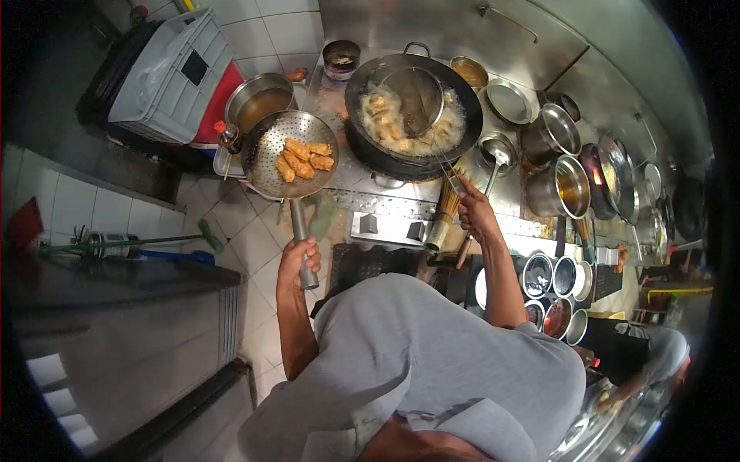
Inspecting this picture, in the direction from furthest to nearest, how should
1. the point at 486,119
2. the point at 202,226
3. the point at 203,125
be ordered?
the point at 202,226 > the point at 203,125 > the point at 486,119

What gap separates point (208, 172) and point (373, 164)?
1.323 metres

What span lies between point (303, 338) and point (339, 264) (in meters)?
0.990

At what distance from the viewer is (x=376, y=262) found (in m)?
1.411

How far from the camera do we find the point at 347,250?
142.8 centimetres

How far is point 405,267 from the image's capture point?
142.1 cm

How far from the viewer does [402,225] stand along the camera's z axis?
2.409 feet

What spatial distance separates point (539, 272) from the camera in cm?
62.0

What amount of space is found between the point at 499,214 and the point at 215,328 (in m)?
1.407

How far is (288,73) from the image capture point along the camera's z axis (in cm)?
115.3

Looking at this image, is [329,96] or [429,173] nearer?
[429,173]

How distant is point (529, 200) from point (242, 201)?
1605mm

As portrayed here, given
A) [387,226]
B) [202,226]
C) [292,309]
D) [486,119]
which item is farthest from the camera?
[202,226]

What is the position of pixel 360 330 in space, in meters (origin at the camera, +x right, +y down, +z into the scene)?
(0.002, 0.167, 0.329)

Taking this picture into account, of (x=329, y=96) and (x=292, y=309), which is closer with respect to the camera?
(x=292, y=309)

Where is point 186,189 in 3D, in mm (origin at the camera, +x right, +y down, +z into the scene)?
(-1303, -228, 1414)

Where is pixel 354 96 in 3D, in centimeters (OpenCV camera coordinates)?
(-1.7, -38.7, 67.2)

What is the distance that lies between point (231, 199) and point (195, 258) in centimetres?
49.8

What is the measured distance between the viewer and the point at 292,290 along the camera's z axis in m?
0.454

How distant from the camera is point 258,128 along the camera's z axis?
1.806ft

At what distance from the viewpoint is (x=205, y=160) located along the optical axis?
1.432 m

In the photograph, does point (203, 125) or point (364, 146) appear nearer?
point (364, 146)

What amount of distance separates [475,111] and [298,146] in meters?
0.561
